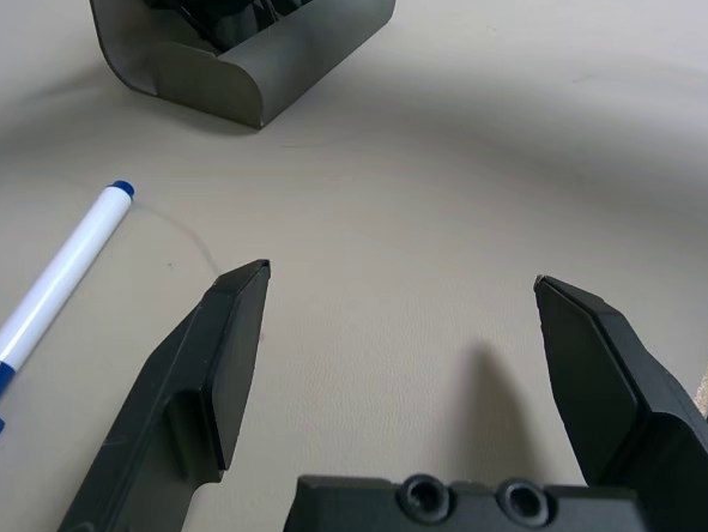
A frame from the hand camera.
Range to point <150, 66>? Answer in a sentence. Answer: Seen from the camera, point <150, 66> lies at a depth of 21.4 centimetres.
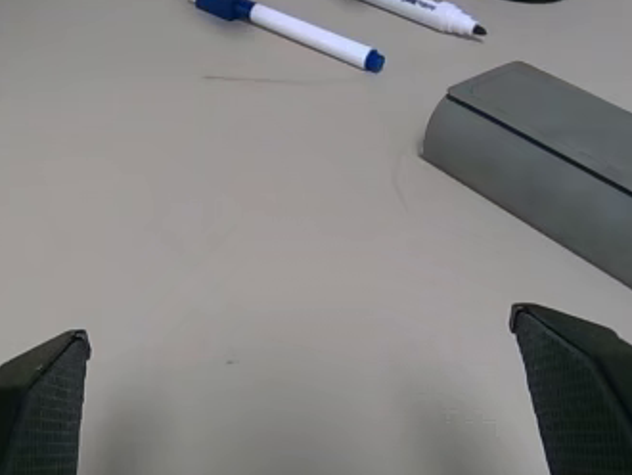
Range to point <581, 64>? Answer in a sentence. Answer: Seen from the camera, point <581, 64> lies at a depth of 38.3 centimetres.
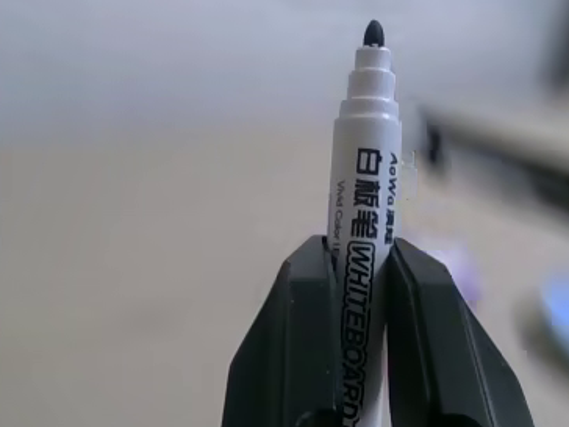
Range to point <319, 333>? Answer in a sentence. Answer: Seen from the camera, point <319, 333> lies at a depth of 9.4 centimetres.
